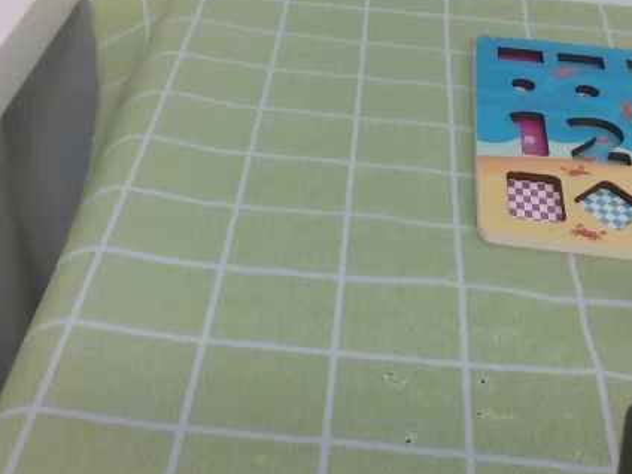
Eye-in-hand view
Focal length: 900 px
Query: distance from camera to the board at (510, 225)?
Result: The depth is 39.9 cm.
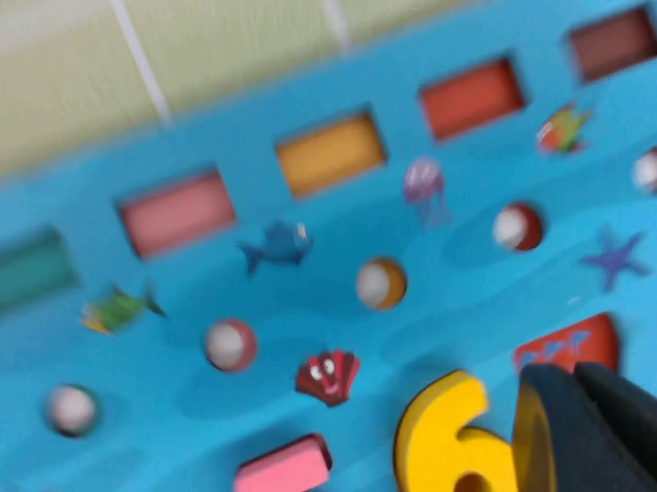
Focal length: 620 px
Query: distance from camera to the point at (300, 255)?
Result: The depth is 14.6 cm.
